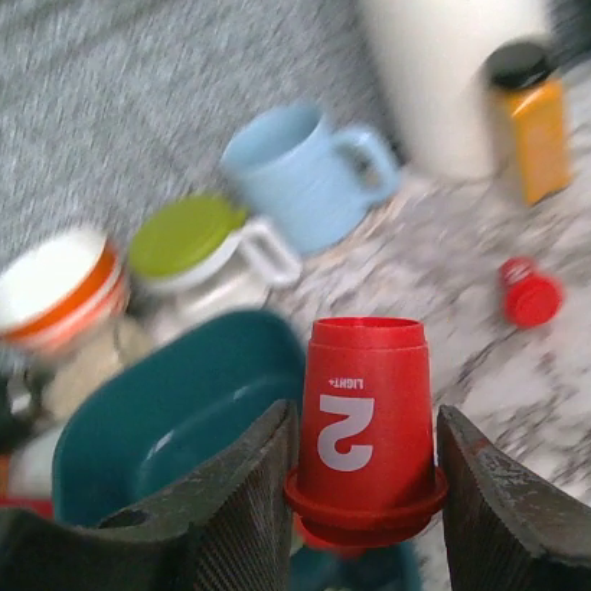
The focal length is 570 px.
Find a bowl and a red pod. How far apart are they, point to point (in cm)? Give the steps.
Bowl: at (180, 404), depth ~ 38.2 cm
Red pod: at (366, 486), depth ~ 11.5 cm
Gap in the image plane ~ 13.1 cm
Depth gap = 38.2 - 11.5 = 26.7 cm
Distance = sqrt(gap in the image plane**2 + depth gap**2) = sqrt(13.1**2 + 26.7**2) = 29.7 cm
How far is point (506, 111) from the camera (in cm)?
37.5
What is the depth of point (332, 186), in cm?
43.1
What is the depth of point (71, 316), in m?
0.42
